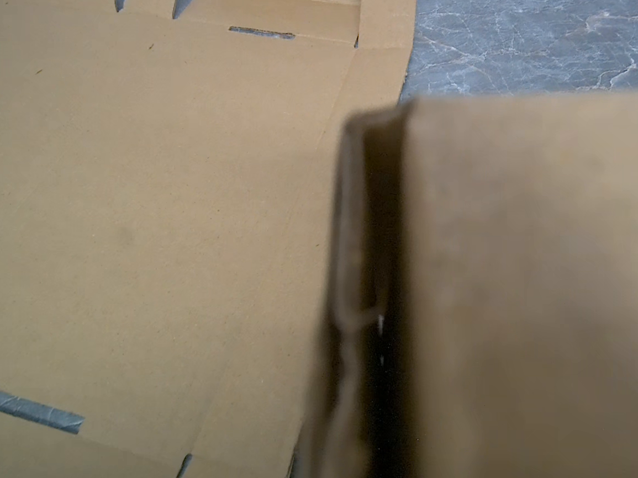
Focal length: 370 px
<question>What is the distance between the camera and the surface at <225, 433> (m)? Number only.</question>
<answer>0.170</answer>
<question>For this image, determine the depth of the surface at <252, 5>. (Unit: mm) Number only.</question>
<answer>335</answer>
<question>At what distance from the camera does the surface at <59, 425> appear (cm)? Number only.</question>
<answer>18.7</answer>
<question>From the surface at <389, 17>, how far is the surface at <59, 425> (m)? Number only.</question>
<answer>0.304</answer>
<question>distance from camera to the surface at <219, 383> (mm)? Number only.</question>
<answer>181</answer>
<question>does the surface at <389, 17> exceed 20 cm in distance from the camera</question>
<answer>yes</answer>
